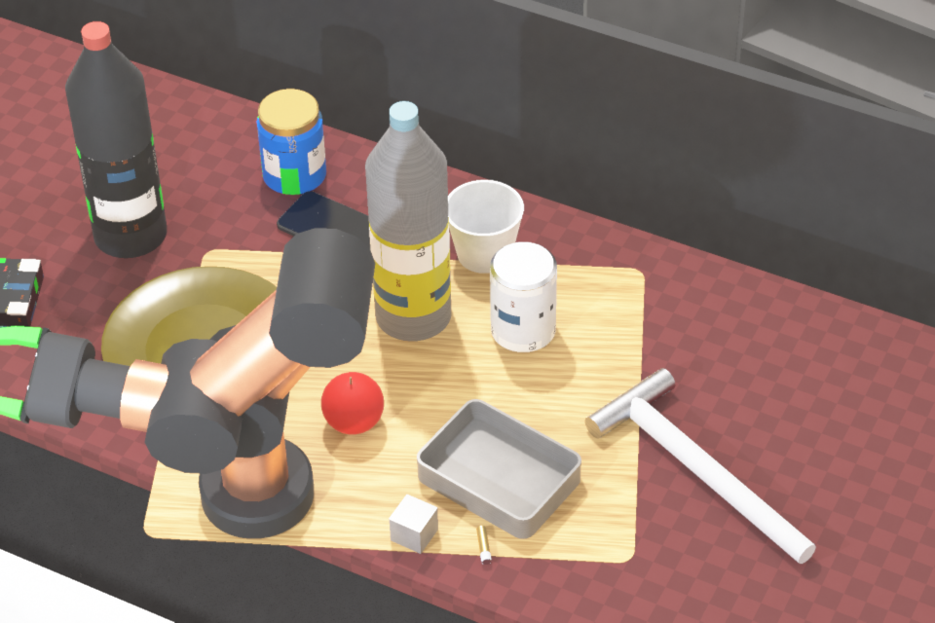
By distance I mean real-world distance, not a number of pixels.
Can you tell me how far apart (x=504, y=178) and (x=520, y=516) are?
0.69 m

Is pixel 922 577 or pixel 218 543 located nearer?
pixel 922 577

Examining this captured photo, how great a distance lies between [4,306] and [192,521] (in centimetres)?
37.4

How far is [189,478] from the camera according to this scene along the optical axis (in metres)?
2.48

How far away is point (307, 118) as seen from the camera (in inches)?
106.45

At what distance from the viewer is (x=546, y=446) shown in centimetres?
247.3

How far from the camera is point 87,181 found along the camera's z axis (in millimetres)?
2635

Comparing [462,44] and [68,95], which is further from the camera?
[462,44]

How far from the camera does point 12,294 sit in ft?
8.62

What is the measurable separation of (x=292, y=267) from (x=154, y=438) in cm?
22.8

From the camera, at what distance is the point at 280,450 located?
237.7 centimetres

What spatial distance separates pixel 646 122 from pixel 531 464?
539 mm

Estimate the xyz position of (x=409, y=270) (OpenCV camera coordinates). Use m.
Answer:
(-0.064, -0.045, 2.522)

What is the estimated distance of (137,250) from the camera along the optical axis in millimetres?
2700

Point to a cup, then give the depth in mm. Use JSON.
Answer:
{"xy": [483, 221], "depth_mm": 2707}

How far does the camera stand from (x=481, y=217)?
270.4 cm

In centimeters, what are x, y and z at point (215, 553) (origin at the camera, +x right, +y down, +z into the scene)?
(-38.7, 37.2, 352.8)

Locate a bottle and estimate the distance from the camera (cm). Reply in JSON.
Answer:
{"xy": [409, 229], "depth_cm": 247.6}
